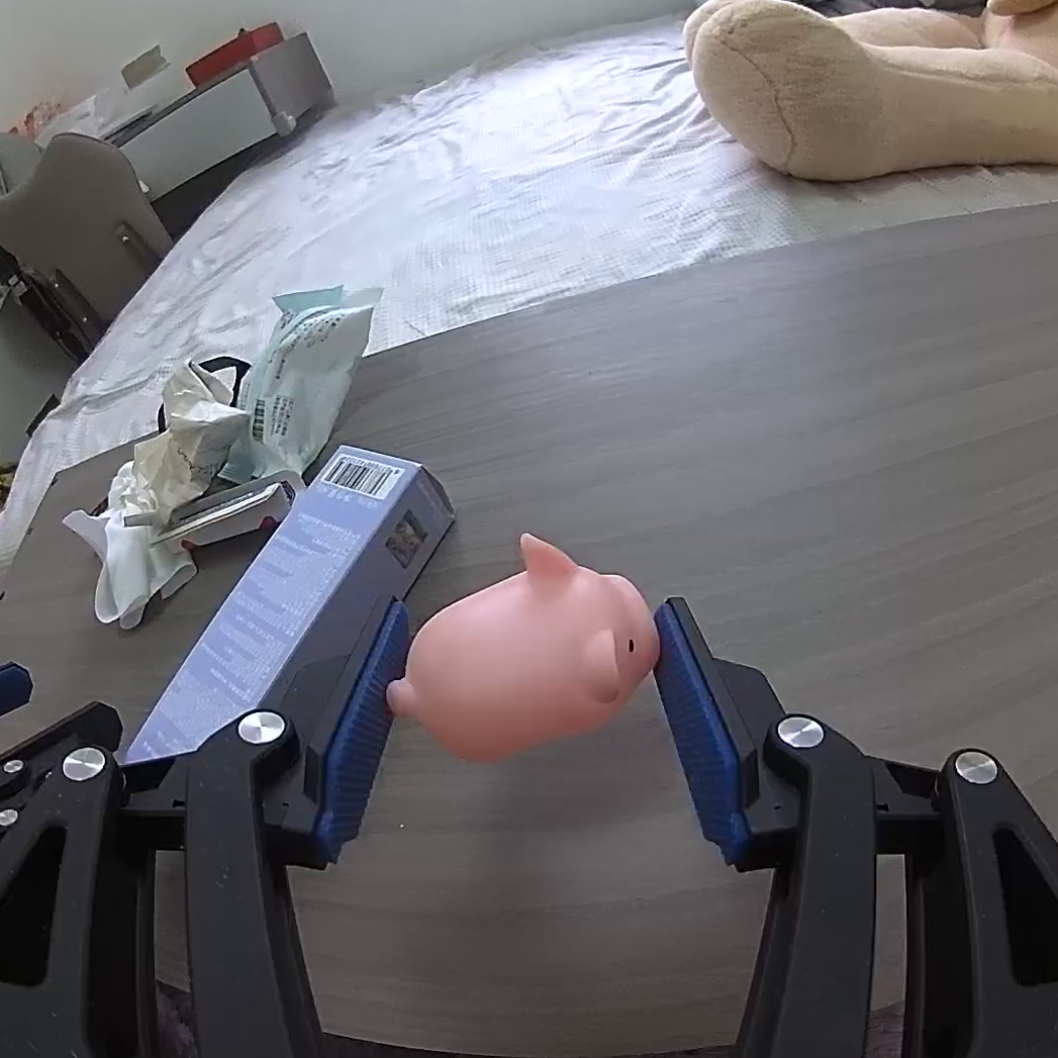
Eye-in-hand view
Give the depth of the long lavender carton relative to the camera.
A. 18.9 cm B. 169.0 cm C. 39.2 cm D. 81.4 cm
A
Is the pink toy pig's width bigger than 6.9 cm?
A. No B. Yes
A
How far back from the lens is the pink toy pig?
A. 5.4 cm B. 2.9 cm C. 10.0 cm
C
